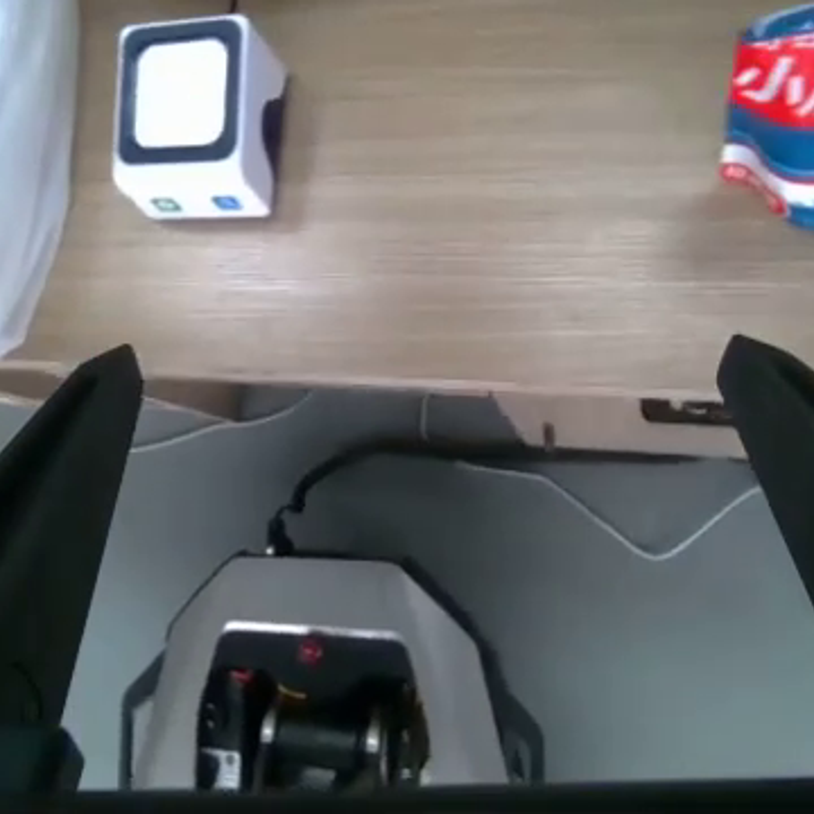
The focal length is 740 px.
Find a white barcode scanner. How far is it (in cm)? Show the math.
Pixel: (195, 114)
Endpoints: (117, 112), (281, 121)
Size in the image = sqrt((281 - 117)^2 + (121 - 112)^2) = 164 px
Actual size: about 10.6 cm
Distance from the camera = focal length * actual size / size in the image = 740 * 10.6 / 164 = 47.8 cm
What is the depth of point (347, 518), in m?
1.206
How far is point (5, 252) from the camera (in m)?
0.508
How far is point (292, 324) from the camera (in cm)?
48.3
